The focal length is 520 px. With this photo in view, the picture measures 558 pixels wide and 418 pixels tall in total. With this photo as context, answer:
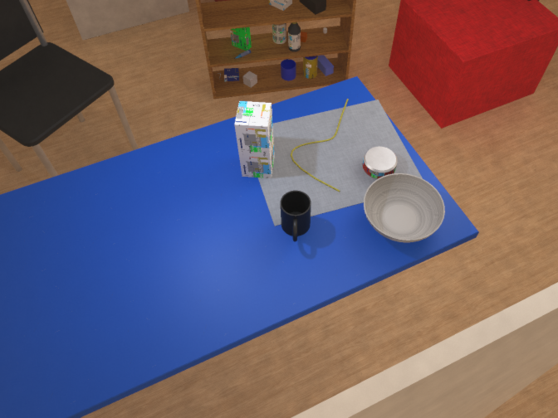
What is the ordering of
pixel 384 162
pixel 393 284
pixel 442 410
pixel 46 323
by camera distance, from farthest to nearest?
1. pixel 393 284
2. pixel 384 162
3. pixel 46 323
4. pixel 442 410

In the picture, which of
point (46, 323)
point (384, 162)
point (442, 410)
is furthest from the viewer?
point (384, 162)

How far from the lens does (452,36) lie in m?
2.277

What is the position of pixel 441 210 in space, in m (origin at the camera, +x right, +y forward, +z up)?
(0.376, 1.176, -0.003)

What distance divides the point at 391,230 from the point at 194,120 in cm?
164.6

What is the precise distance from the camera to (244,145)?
120.1 centimetres

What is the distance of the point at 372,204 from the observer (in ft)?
4.005

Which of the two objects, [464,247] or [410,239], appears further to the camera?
[464,247]

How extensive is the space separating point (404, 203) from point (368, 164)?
132 millimetres

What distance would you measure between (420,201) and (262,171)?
0.391 m

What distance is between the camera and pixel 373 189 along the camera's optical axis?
4.005 ft

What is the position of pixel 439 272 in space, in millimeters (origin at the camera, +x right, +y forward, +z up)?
(663, 2097, -262)

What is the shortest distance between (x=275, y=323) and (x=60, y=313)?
0.454 m

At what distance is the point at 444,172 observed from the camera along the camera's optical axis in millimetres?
2385

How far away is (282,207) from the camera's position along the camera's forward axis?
3.879ft

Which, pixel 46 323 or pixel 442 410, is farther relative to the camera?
pixel 46 323

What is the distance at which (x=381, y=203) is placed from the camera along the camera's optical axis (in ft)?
4.052

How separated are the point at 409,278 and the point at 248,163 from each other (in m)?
1.102

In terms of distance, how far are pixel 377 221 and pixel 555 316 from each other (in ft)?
2.345

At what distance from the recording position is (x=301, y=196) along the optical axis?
117.6cm

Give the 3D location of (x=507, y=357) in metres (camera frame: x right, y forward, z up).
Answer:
(0.268, 0.592, -0.175)

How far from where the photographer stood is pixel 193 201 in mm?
1266

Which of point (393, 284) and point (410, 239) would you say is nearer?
point (410, 239)
